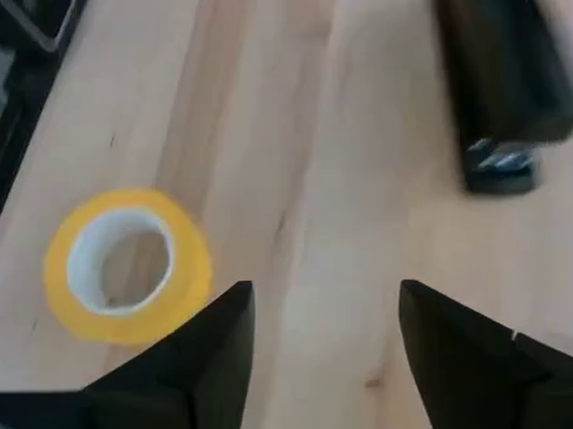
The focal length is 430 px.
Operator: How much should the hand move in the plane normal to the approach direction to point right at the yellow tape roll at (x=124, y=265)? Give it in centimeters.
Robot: Left by 8.8 centimeters; down by 2.5 centimeters
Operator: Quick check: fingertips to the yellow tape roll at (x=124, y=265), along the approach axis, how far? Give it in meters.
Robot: About 0.076 meters
